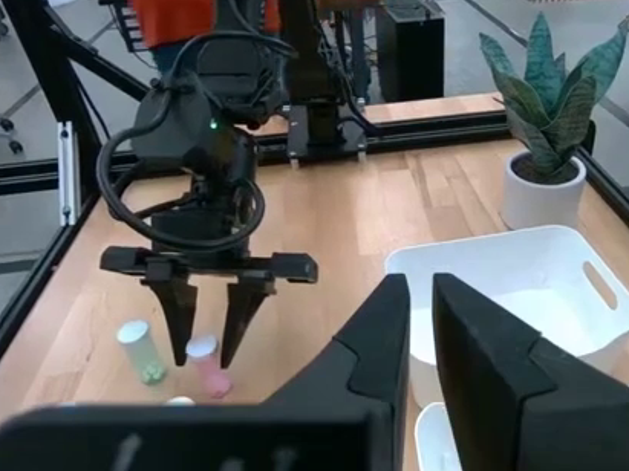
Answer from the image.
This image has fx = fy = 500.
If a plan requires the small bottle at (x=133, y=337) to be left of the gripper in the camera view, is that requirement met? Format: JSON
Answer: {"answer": "yes"}
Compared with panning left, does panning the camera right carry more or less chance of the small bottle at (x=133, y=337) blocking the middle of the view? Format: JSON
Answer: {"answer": "less"}
